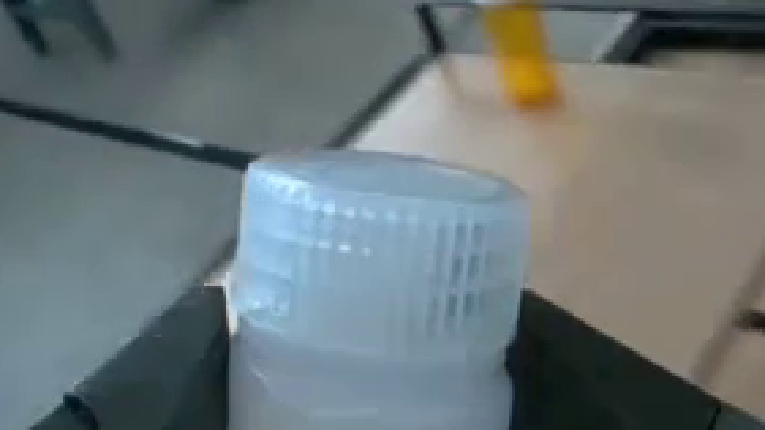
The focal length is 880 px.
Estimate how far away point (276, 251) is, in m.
0.089
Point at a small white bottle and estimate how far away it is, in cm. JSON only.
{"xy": [379, 273], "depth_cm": 8.3}
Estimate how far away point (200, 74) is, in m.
2.956
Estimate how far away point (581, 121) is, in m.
0.374
